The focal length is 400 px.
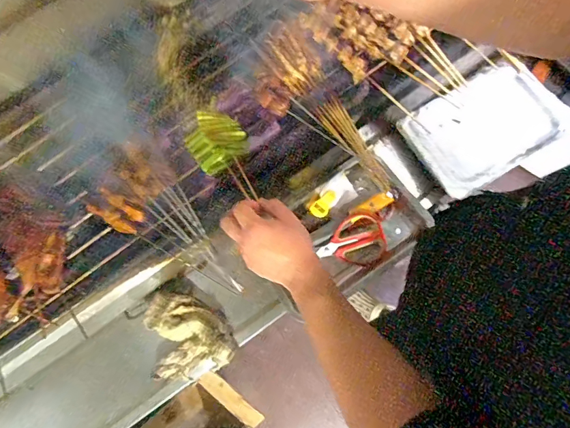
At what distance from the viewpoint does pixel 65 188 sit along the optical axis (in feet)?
1.967

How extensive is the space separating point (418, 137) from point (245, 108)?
34.4 cm

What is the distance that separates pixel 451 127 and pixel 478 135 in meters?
0.056

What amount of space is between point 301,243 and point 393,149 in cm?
42.2

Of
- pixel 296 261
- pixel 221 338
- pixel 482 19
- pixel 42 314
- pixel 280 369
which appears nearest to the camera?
pixel 482 19

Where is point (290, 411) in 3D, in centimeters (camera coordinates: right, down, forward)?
(2.4, 80.6, 161.4)

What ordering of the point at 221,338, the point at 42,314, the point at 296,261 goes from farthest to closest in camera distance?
the point at 221,338
the point at 42,314
the point at 296,261

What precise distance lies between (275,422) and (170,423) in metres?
0.607

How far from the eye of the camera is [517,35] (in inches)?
13.21

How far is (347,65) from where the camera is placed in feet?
2.056

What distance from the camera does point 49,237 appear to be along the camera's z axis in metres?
0.588

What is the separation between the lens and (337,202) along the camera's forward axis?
31.51 inches

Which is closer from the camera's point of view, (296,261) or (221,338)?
(296,261)

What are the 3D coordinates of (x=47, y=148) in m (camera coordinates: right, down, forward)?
(-0.361, -0.100, 0.615)

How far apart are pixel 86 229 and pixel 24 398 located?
46.7 centimetres

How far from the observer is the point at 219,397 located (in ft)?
3.114

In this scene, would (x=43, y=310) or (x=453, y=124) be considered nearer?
(x=43, y=310)

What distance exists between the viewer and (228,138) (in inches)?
22.95

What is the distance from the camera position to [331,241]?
0.764 meters

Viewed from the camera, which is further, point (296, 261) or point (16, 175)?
point (16, 175)

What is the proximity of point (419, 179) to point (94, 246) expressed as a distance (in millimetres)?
612

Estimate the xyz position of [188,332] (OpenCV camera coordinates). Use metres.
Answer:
(-0.181, 0.222, 0.750)

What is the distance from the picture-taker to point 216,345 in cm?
73.1
